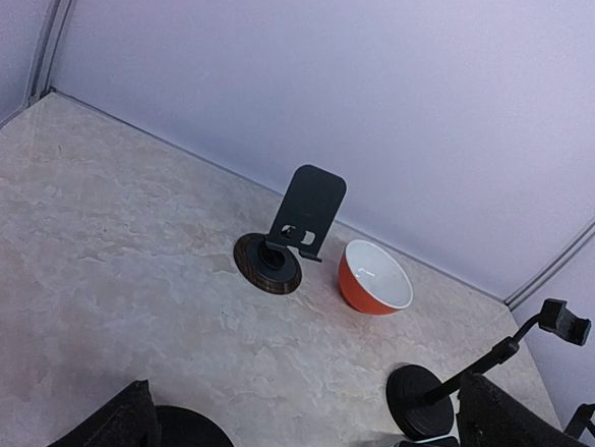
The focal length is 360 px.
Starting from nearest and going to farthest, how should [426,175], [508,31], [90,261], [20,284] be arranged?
[20,284]
[90,261]
[508,31]
[426,175]

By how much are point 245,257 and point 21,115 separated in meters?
0.361

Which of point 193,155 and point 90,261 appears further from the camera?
point 193,155

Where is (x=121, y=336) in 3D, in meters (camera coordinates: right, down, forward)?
(-0.149, 0.095, 0.270)

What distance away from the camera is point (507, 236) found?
0.727m

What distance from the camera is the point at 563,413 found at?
60.8 cm

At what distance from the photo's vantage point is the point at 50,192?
1.060 feet

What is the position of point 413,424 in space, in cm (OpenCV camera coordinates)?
(13.0, 22.6, 34.8)

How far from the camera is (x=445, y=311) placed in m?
0.594

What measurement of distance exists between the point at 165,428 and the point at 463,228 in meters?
0.670

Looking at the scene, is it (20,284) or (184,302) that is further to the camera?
(184,302)

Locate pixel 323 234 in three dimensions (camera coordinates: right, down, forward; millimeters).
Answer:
(30, 13, 410)

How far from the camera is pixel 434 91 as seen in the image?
0.517 meters

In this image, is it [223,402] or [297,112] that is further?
[297,112]

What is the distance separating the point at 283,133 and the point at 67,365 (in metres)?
0.445

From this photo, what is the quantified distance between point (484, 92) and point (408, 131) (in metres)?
0.153

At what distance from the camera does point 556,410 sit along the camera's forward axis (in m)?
0.629

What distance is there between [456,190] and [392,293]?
0.285 m

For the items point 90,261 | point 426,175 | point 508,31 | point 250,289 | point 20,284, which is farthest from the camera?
point 426,175

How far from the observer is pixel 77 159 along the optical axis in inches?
14.90

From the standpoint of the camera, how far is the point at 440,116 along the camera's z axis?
1.793ft

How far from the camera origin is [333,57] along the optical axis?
48.3 cm

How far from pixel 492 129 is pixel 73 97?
2.367ft
